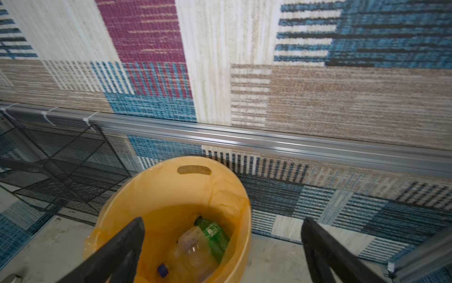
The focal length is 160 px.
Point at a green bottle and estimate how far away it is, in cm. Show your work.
Position in the image: (212, 235)
Endpoints: (207, 241), (224, 231)
Size in pixels = sqrt((224 - 207)**2 + (241 - 231)**2) = 20 px
Real size ~ 5.1 cm
Depth = focal length * real size / size in pixels = 160 * 5.1 / 20 = 40.8 cm
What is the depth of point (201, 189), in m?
0.438
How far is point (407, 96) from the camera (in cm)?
22.2
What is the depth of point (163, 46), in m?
0.259
